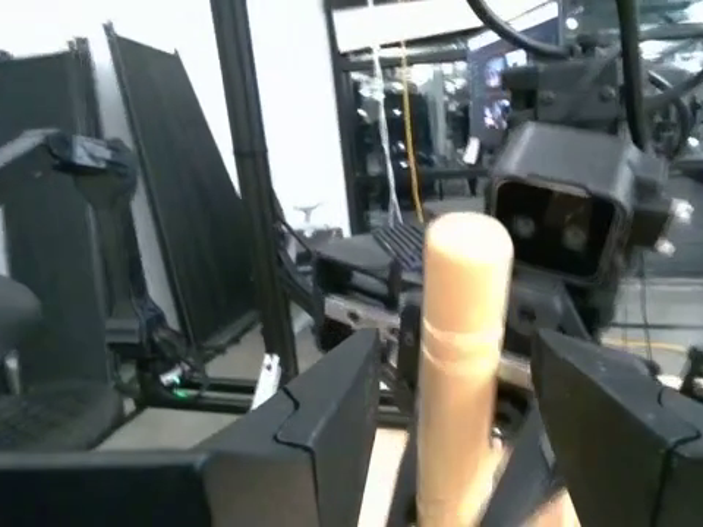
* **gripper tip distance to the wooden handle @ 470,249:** 2.9 cm
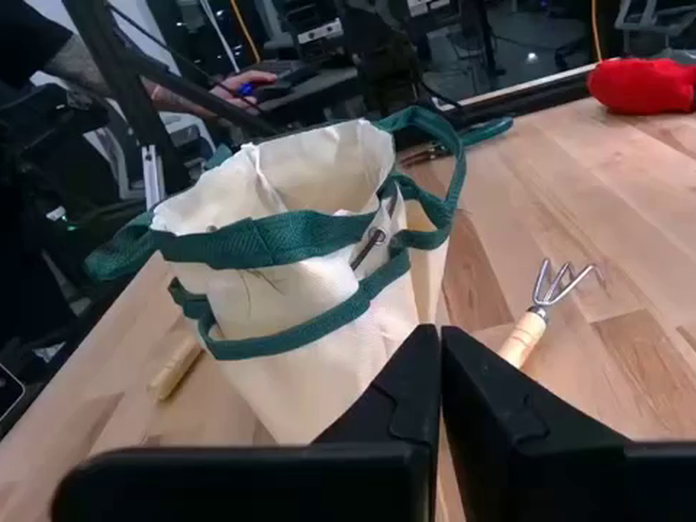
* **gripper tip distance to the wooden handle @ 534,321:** 20.0 cm
